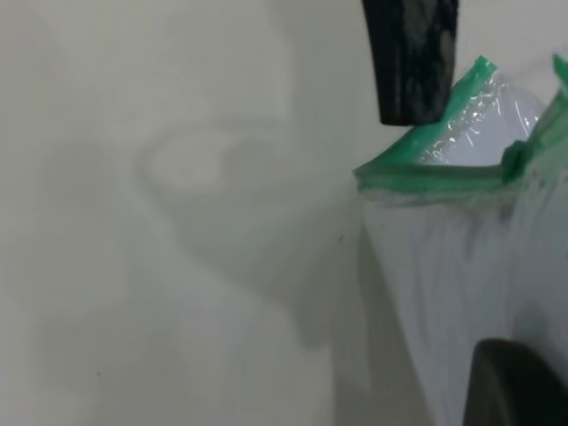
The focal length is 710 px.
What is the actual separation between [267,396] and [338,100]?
15.4 cm

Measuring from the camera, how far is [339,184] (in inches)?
13.10

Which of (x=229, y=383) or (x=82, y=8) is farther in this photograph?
(x=82, y=8)

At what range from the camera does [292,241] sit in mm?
317

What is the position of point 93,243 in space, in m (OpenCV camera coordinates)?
(-0.085, 0.014, 0.315)

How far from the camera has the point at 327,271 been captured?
1.015ft

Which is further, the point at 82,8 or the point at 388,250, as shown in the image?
the point at 82,8

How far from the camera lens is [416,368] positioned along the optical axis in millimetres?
286

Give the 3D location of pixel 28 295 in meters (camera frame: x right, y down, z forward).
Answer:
(-0.109, 0.035, 0.302)

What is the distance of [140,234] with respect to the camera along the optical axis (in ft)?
1.044

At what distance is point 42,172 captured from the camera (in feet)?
1.098

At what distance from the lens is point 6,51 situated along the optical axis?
373mm

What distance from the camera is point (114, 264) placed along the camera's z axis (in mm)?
310

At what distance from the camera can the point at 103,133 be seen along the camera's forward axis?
347 mm

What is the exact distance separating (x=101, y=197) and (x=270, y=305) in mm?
95

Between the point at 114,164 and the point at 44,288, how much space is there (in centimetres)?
6.8

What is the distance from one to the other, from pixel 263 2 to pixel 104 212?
0.151m

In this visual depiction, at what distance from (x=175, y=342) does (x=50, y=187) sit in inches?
3.89

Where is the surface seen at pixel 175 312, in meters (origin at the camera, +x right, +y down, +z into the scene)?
(-0.046, 0.042, 0.299)

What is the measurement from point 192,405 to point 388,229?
0.370 feet

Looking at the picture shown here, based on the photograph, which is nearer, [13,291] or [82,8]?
[13,291]
